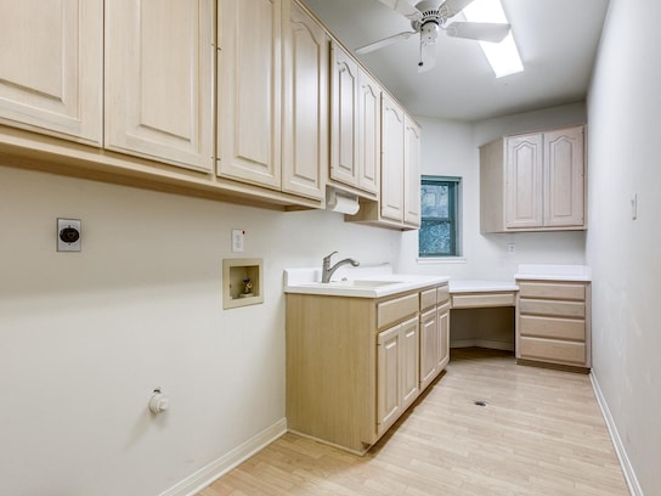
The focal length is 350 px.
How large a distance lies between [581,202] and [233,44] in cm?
365

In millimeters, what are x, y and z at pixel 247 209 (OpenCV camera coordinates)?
(-478, -222, 2028)

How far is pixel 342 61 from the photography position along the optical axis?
2.26m

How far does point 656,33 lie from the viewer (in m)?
1.34

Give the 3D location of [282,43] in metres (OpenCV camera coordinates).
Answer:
(-0.24, -1.04, 1.78)

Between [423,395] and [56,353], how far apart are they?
249cm

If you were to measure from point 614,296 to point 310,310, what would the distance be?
6.37 ft

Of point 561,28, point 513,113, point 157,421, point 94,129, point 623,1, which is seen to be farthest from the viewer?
point 513,113

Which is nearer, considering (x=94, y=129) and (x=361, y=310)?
(x=94, y=129)

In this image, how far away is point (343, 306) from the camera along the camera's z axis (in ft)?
6.80

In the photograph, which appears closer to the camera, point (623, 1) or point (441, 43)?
point (623, 1)

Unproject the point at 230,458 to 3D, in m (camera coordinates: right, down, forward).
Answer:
(-0.54, 1.13, 1.89)

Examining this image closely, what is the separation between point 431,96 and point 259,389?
336 centimetres

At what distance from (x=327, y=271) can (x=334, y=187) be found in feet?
2.07

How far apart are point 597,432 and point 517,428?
0.49 m

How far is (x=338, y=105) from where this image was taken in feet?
7.33

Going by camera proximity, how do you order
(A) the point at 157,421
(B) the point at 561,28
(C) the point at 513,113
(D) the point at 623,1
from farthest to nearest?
(C) the point at 513,113, (B) the point at 561,28, (D) the point at 623,1, (A) the point at 157,421

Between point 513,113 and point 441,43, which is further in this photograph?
point 513,113

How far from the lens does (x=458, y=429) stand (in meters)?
2.26

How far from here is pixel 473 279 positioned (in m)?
4.45

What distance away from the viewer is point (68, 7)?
1.00 m

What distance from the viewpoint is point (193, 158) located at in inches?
52.9

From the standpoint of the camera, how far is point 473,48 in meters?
2.82
